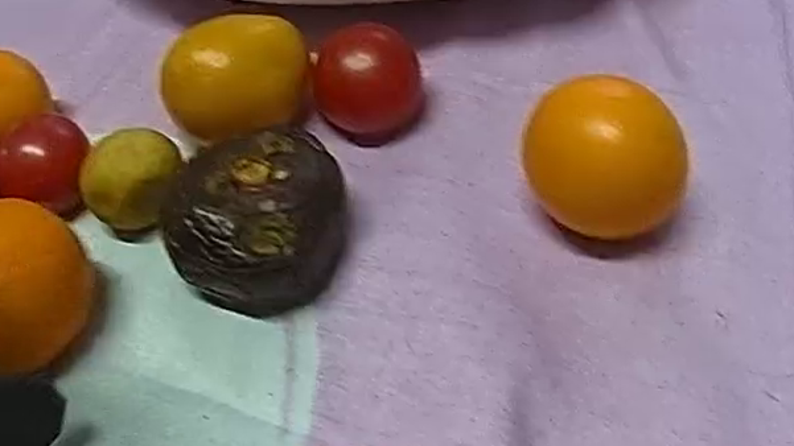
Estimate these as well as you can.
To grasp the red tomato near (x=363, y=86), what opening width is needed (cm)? My estimate is 2.9 cm.
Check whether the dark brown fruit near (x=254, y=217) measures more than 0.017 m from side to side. yes
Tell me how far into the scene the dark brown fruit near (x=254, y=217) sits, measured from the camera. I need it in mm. Maybe 173 mm.
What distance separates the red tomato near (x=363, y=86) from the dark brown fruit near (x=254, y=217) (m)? About 0.056 m apart.
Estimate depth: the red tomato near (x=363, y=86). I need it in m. 0.206 m.
